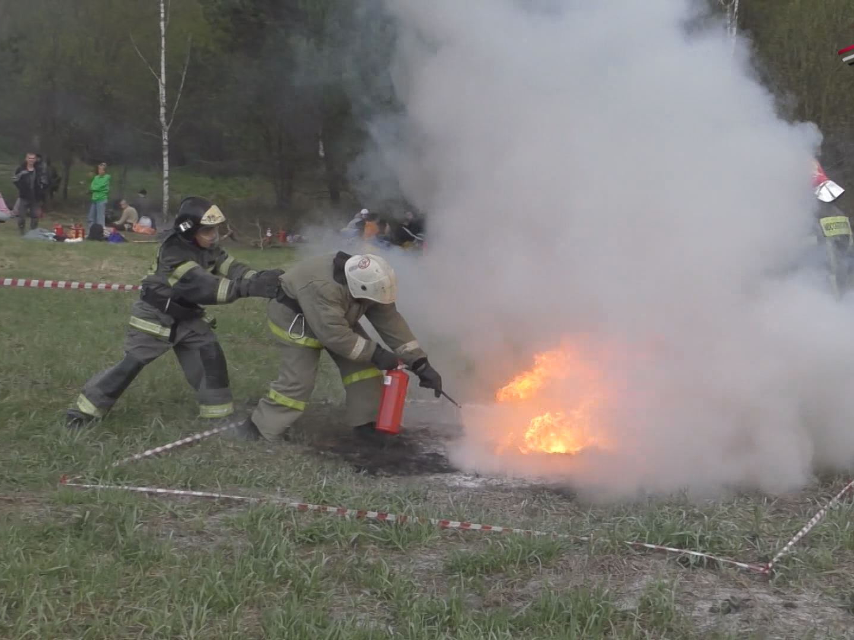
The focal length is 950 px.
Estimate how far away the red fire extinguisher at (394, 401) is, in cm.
531.2
